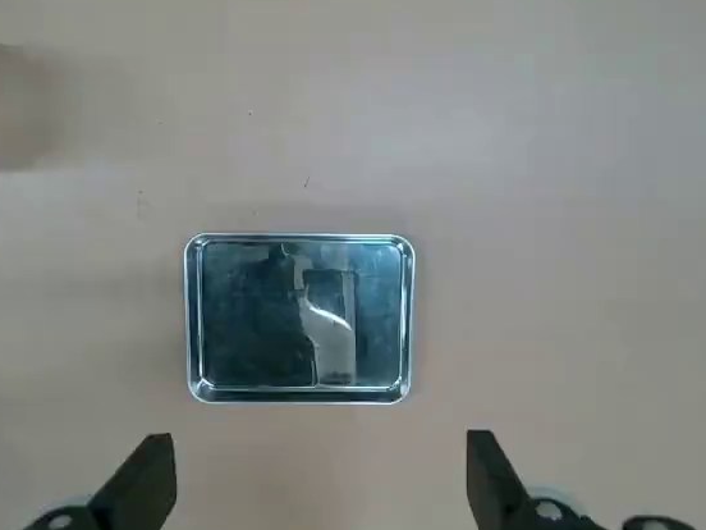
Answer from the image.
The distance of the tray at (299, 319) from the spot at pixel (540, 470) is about 36.2 cm.
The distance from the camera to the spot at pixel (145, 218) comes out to 57.3 cm.
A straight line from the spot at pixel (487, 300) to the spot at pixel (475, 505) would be 48.6 cm long.
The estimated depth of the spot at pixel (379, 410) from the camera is 61.3 cm.
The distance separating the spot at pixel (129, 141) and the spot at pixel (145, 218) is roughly 8.8 cm.
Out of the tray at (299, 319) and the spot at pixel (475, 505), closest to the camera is the spot at pixel (475, 505).
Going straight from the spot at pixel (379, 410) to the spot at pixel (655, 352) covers 34.9 cm.
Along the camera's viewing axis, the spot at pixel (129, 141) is 56.0 cm out.
